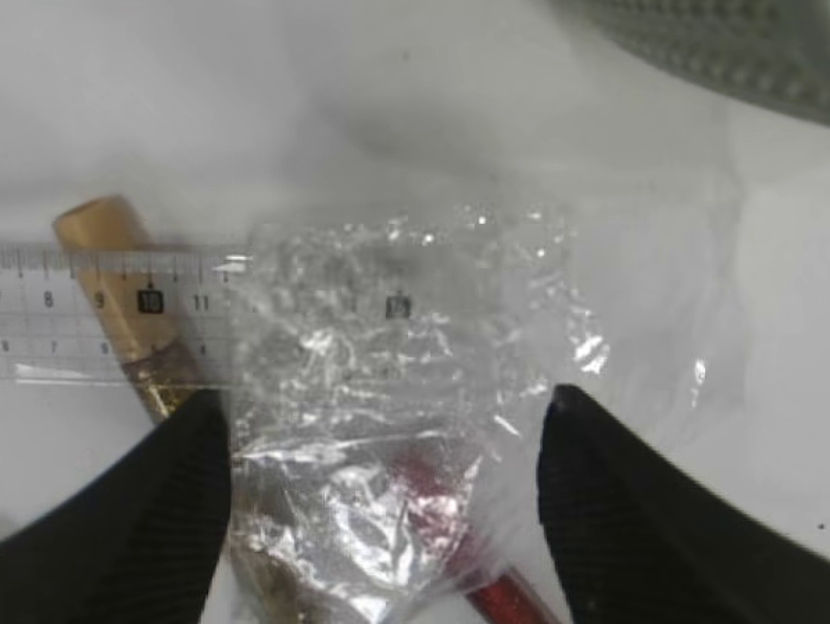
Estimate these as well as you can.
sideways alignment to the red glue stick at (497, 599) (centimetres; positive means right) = 3
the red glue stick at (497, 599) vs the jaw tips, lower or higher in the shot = lower
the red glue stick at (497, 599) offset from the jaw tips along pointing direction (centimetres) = 3
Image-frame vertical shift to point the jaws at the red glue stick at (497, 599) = down
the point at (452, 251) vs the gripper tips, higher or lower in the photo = higher
